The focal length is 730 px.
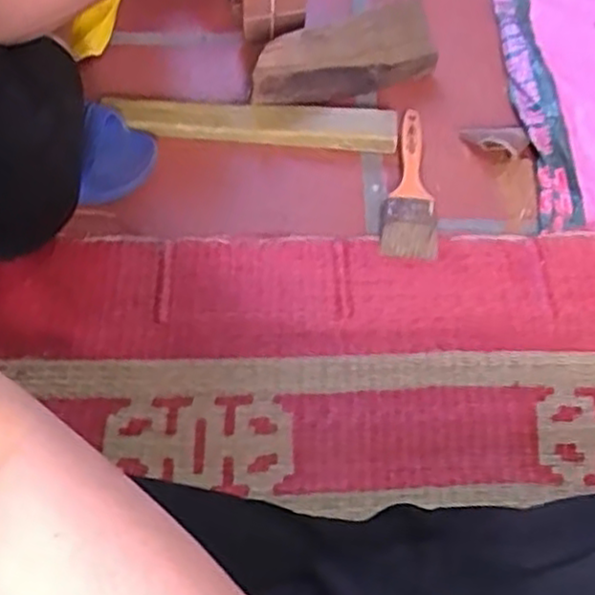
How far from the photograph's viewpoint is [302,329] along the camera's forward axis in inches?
24.02

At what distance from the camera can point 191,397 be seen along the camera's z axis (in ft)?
1.88

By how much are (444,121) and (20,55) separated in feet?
1.27

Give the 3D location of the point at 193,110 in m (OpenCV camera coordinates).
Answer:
(-0.098, -0.177, 0.710)

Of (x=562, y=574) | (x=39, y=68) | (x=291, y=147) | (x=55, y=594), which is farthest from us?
(x=291, y=147)

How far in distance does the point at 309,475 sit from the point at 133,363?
0.17 meters

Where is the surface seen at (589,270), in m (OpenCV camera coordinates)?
(0.253, -0.024, 0.628)

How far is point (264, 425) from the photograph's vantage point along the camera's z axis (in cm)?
55.9

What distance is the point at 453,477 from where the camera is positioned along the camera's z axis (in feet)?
1.78

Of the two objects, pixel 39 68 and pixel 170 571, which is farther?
pixel 39 68

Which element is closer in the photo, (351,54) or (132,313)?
(132,313)

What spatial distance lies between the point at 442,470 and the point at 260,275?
0.22 metres

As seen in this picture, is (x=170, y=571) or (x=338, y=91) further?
(x=338, y=91)

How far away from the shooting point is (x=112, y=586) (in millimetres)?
271

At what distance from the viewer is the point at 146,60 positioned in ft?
2.55

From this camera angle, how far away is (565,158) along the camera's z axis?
68.8 centimetres

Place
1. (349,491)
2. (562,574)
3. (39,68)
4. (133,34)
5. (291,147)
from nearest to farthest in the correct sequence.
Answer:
1. (562,574)
2. (349,491)
3. (39,68)
4. (291,147)
5. (133,34)

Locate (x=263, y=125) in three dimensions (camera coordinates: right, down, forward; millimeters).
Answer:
(-32, -161, 702)

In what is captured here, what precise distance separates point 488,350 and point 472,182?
189 millimetres

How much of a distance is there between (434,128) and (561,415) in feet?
1.04

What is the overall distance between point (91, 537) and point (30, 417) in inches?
2.24

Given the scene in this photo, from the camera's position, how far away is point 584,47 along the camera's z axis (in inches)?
30.74

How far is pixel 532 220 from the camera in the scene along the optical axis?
66.3 cm
